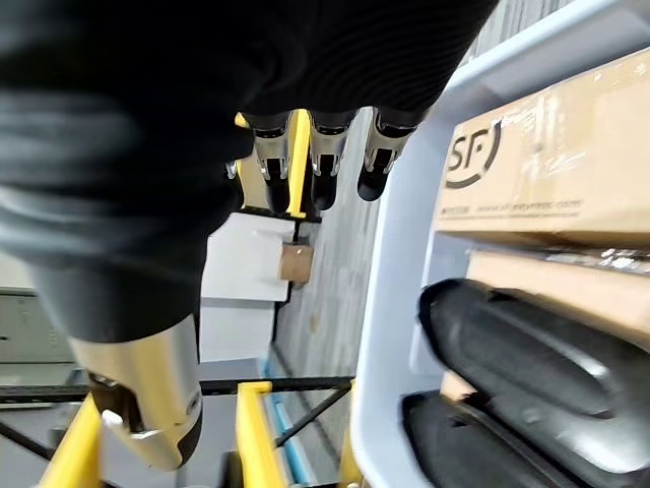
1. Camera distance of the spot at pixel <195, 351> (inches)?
about 3.1 inches
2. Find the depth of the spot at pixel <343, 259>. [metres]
about 1.412 metres
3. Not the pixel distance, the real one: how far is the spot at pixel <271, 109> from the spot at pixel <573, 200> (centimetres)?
about 31.9 centimetres
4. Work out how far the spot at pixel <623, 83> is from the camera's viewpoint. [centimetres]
about 26.1 centimetres
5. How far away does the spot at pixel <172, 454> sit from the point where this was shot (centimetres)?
about 8.8 centimetres
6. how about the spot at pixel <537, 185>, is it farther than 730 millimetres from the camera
no
